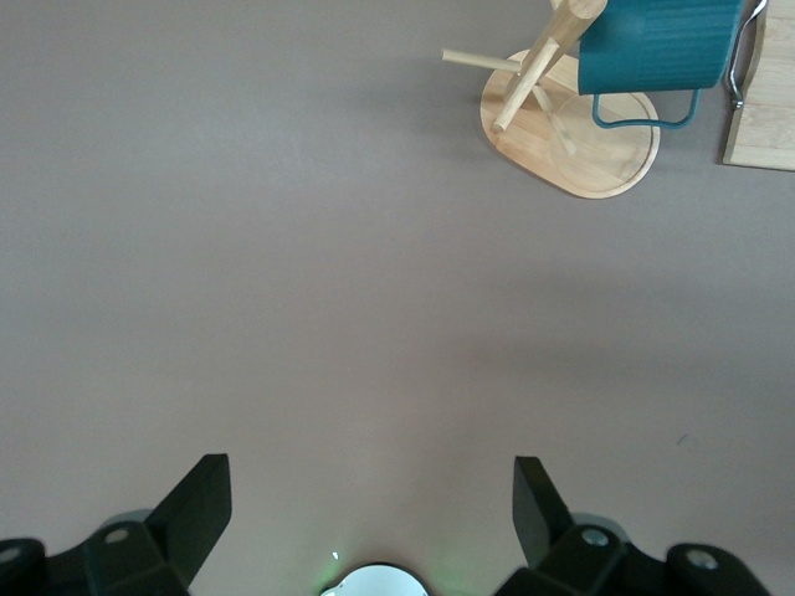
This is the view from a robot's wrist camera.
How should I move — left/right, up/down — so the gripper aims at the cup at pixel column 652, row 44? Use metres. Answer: right by 0.189 m, up by 0.230 m
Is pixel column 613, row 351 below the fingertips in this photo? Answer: no
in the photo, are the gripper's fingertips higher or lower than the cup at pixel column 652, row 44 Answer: lower
